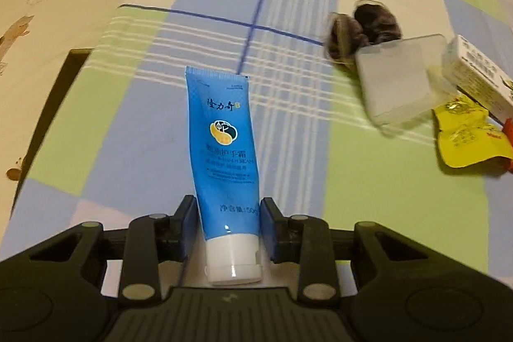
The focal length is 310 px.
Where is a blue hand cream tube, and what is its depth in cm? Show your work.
Location: (221, 149)
Opposite edges: (193, 177), (257, 170)
Span in the image = sqrt((257 - 193)**2 + (177 - 170)**2) = 64 px
Real span ~ 3.3 cm
Depth = focal length * real span / span in the image = 310 * 3.3 / 64 = 16.0 cm
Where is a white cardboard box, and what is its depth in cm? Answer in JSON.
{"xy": [465, 67], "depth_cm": 20.9}
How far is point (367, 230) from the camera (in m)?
0.089
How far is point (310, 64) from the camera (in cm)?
23.6
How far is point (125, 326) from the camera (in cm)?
4.9
